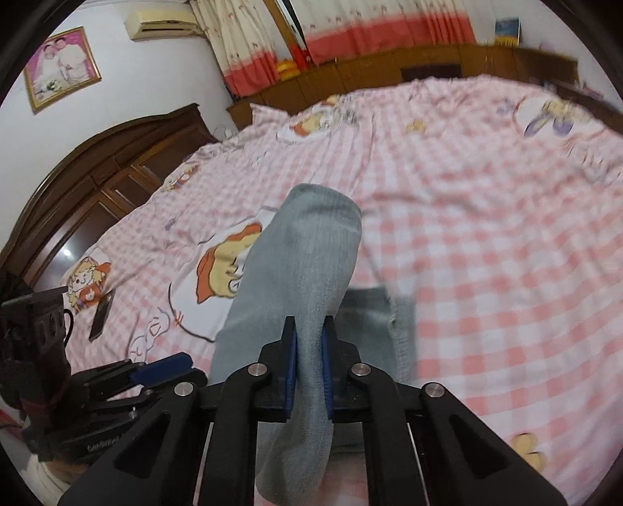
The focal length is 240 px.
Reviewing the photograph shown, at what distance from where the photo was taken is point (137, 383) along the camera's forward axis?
14.0 cm

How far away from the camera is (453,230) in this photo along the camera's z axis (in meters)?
0.236

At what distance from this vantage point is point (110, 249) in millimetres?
629

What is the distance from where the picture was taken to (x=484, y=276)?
181mm

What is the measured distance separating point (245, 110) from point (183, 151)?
992 millimetres

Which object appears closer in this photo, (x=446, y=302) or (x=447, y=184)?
(x=446, y=302)

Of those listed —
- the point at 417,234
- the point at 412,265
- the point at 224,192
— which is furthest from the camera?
the point at 224,192

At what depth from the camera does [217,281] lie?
13.03 inches

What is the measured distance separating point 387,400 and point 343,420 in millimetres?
17

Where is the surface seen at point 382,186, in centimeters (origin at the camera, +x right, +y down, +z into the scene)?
(10.4, -11.2, 33.4)

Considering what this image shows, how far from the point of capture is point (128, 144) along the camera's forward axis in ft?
3.334

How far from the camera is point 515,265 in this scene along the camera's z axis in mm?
170

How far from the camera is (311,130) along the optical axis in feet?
2.178

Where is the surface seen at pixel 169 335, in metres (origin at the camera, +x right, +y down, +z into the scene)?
(-0.200, 0.103, 0.281)

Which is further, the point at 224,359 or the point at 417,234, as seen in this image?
the point at 417,234

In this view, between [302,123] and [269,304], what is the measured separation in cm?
75.4

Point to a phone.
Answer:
(102, 314)

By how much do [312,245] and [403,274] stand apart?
12.1 cm
